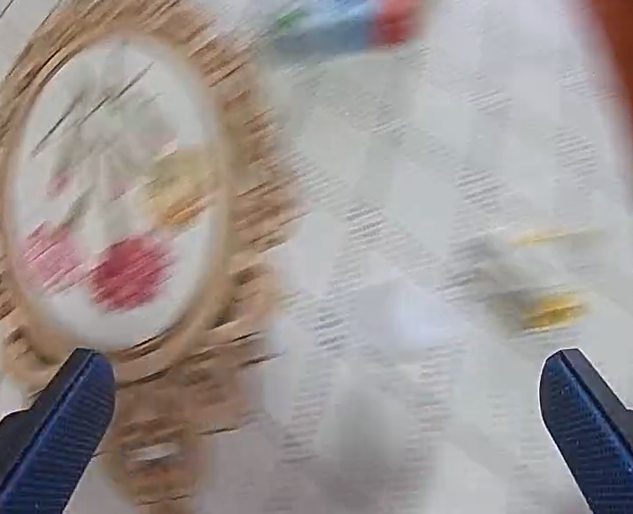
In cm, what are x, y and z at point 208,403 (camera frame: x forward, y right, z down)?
(26.1, -5.2, 7.2)

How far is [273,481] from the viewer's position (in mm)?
246

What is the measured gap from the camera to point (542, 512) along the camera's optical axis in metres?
0.23

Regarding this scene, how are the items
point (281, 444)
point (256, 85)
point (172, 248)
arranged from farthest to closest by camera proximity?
point (256, 85), point (172, 248), point (281, 444)

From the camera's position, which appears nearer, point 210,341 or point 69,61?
point 210,341

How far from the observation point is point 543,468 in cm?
23.7

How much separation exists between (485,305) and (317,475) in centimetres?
11.7

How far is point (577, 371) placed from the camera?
0.325 feet

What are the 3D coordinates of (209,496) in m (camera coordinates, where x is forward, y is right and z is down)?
(0.244, -0.051, 0.116)

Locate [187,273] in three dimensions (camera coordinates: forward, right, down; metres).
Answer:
(0.286, -0.068, 0.010)

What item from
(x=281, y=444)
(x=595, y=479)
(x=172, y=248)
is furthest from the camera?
(x=172, y=248)

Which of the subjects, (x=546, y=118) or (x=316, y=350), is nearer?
(x=316, y=350)

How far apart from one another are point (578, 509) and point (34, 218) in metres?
0.34

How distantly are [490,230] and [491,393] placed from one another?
8.6 cm

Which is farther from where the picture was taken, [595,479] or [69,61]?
[69,61]

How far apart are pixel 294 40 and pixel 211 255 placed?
14.0 centimetres

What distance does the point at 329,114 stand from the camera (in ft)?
1.03

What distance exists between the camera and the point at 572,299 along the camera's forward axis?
265 millimetres

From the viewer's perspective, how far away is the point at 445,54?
0.33 meters

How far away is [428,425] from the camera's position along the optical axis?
0.819 ft

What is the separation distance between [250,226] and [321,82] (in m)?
0.10

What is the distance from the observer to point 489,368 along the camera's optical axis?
25.7 cm

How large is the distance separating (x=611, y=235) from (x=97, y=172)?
0.990 ft
